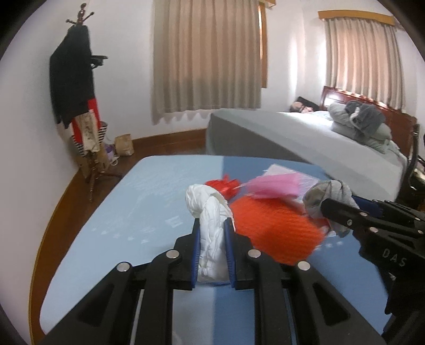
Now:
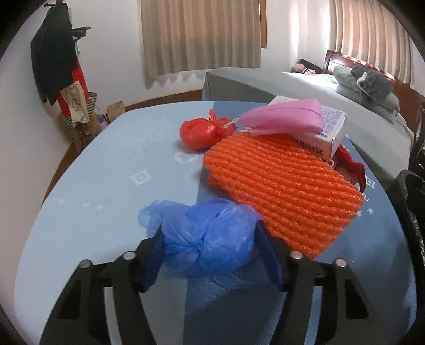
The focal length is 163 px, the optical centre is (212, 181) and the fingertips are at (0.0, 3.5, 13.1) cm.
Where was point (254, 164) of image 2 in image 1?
[254, 218]
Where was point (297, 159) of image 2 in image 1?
[280, 214]
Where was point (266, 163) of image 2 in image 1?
[261, 217]
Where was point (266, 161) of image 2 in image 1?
[261, 216]
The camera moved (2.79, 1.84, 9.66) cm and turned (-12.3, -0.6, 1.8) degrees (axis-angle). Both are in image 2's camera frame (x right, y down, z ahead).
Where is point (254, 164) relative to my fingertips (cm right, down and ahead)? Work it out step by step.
Match in image 1: (254, 218)
Lens distortion: too large to triangulate
Estimated depth ≈ 14.9 cm
Right of the camera = (x - centre x) × depth / focal length = (254 - 212) × 14.9 / 163 = 3.8 cm
Down from the camera = (y - centre y) × depth / focal length = (164 - 181) × 14.9 / 163 = -1.6 cm
Offset = (right, down, depth) - fingertips = (3.8, -1.6, 14.9) - (0.0, 3.5, 13.1) = (3.8, -5.1, 1.8) cm
If I closed now, would that point be between the fingertips? no
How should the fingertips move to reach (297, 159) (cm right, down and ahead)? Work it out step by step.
Match in image 1: (280, 214)
Lens distortion: too large to triangulate
Estimated depth ≈ 14.0 cm
Right of the camera ≈ 8.1 cm
Down from the camera ≈ -2.0 cm
Offset = (right, down, depth) - fingertips = (8.1, -2.0, 14.0) - (0.0, 3.5, 13.1) = (8.1, -5.5, 0.9) cm
If I closed now, would that point be between the fingertips? no
